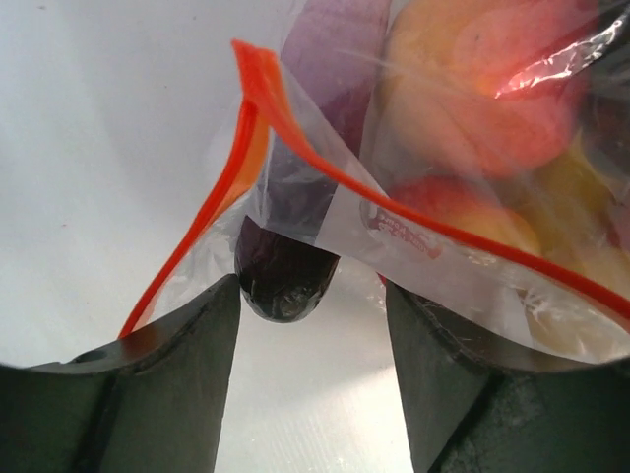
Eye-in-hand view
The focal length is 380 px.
(1) How much further away from here is point (290, 435) than point (573, 46)?
Options: 4.4cm | 1.0cm | 2.0cm
Solution: 4.4cm
(2) camera to point (267, 374) distance pls
Options: 9.9cm | 4.9cm | 39.6cm | 19.8cm
Solution: 19.8cm
(3) Camera-to-point (593, 250) range?
Options: 32.3cm | 17.6cm | 109.1cm | 59.4cm
Solution: 17.6cm
